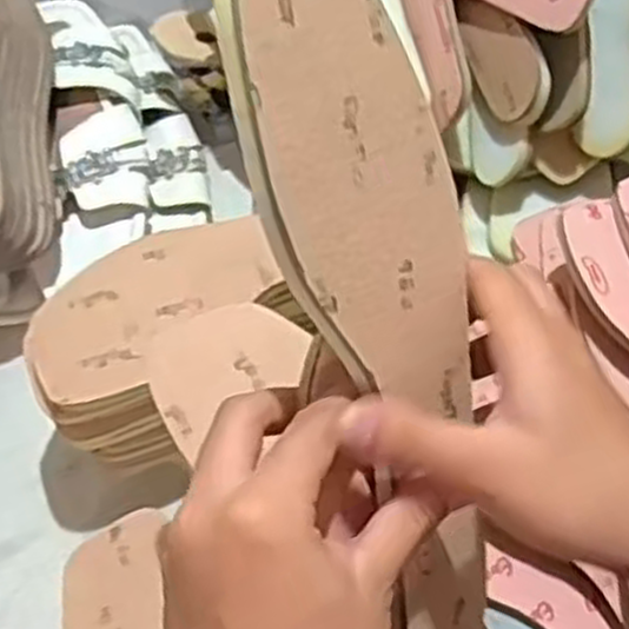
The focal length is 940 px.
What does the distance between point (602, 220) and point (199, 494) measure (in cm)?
37.5

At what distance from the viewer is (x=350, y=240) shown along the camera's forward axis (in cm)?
28.5

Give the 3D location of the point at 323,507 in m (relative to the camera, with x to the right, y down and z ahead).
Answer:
(0.003, 0.062, 0.301)

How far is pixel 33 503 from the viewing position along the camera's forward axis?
633 millimetres

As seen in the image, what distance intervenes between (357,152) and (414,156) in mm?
30

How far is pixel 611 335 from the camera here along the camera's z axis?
531 mm

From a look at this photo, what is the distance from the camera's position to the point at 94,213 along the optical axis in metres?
0.66

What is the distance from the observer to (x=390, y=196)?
301 millimetres

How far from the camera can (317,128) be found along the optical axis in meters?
0.28

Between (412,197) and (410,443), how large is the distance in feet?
0.27

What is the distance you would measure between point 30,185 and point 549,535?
1.526ft

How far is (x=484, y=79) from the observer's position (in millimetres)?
650

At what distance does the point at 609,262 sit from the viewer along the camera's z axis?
21.46 inches

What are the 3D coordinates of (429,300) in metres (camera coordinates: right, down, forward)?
(0.039, -0.004, 0.314)

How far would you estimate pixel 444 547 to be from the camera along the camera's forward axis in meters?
0.33

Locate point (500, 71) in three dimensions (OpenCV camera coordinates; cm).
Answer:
(12.6, -16.2, 63.8)

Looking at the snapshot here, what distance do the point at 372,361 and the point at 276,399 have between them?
0.04 meters
